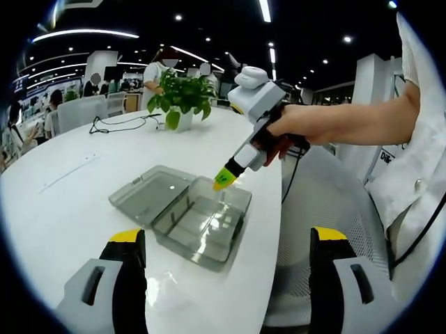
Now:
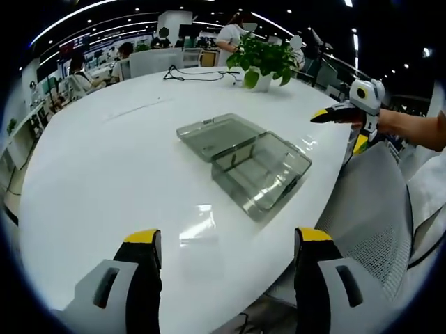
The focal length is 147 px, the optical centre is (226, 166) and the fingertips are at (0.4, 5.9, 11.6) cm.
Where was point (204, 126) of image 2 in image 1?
[134, 186]
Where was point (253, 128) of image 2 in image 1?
[183, 177]
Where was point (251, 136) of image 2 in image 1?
[184, 187]
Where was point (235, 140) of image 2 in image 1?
[169, 196]
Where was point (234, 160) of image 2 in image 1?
[174, 217]
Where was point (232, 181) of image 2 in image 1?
[178, 244]
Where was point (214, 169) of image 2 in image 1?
[156, 235]
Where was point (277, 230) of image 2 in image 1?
[242, 272]
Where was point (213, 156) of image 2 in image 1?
[152, 222]
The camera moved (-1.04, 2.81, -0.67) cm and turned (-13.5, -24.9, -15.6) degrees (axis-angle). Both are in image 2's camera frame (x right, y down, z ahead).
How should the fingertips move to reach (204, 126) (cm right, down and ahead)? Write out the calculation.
Same point in image 1: (134, 186)
Lens distortion: too large to triangulate
Estimated depth ~ 31.8 cm
Right of the camera ~ -4.8 cm
Down from the camera ~ -9.0 cm
Offset = (right, down, depth) - fingertips = (-4.8, -9.0, 31.8) - (0.4, 5.9, 11.6) = (-5.2, -14.9, 20.2) cm
Between the fingers? no
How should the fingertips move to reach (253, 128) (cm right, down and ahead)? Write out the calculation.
Same point in image 1: (183, 177)
Lens distortion: too large to triangulate
Estimated depth ~ 32.7 cm
Right of the camera ~ 6.3 cm
Down from the camera ~ -8.8 cm
Offset = (right, down, depth) - fingertips = (6.3, -8.8, 32.7) - (0.4, 5.9, 11.6) = (5.9, -14.7, 21.1) cm
Between the fingers? no
